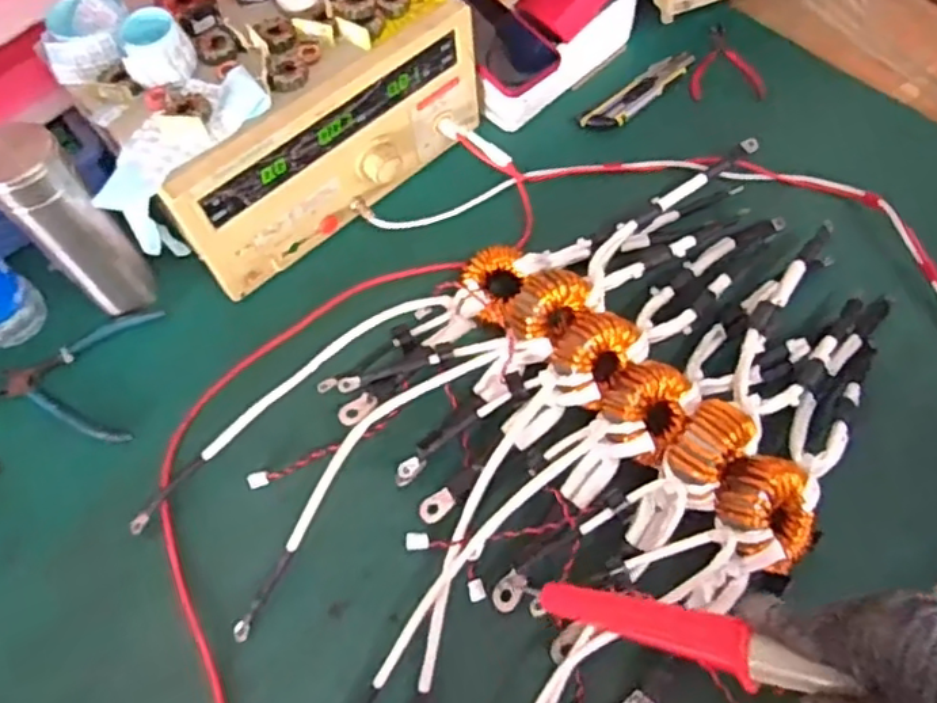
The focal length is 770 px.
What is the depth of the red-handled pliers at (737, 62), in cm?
87.5
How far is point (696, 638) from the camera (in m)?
0.449
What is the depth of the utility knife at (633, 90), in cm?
85.0
